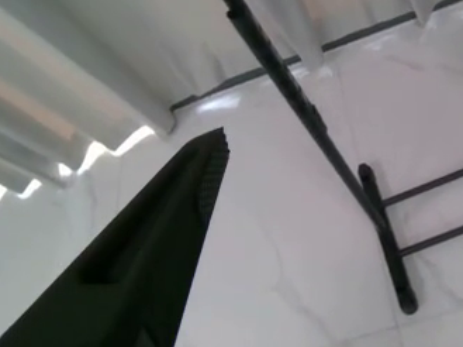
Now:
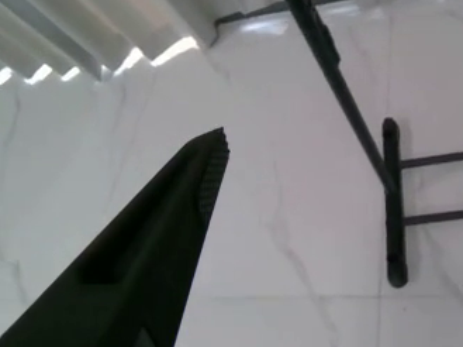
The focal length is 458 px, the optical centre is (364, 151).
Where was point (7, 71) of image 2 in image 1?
out of view
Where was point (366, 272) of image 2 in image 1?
[379, 308]
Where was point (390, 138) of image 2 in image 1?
[368, 182]
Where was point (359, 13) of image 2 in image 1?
[308, 73]
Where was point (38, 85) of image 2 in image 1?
out of view
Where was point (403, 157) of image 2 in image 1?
[383, 196]
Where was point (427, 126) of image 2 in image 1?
[397, 162]
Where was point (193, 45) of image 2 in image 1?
[152, 133]
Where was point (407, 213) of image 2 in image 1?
[401, 246]
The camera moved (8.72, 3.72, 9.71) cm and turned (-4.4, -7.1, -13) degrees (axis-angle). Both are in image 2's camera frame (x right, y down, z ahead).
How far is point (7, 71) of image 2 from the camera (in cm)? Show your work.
Match in image 1: out of view, so can't triangulate
Depth by eye ≈ 171.8 cm
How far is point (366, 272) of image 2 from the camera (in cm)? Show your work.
Match in image 1: (379, 308)
Lens distortion: small
With the camera's turn undone = (379, 308) rotated by (4.4, 7.1, 13) degrees = (403, 277)
Parallax in x = 403 − 366 = 37 px
Pixels from centre = 403 − 364 = 39 px
Depth = (focal length × move right − pixels from centre × move ahead) / parallax = (458 × 8.72 − 39 × 9.71) / 37 = (3993.76 − 378.69) / 37 = 3615.07 / 37 = 97.7 cm
